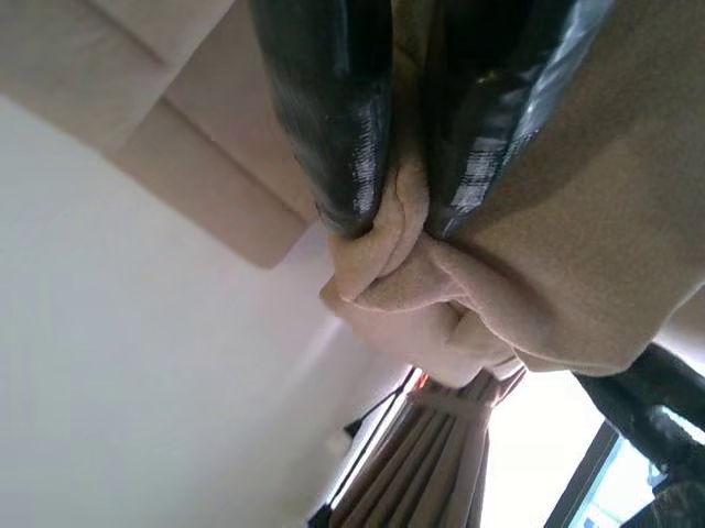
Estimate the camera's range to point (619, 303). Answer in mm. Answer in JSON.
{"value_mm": 111}
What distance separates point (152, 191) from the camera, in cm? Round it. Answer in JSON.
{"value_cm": 101}
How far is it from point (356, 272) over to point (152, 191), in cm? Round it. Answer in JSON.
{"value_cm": 105}
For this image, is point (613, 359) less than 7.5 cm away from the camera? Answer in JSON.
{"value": false}
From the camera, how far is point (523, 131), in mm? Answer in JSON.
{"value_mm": 61}
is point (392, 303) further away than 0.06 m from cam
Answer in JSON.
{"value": true}
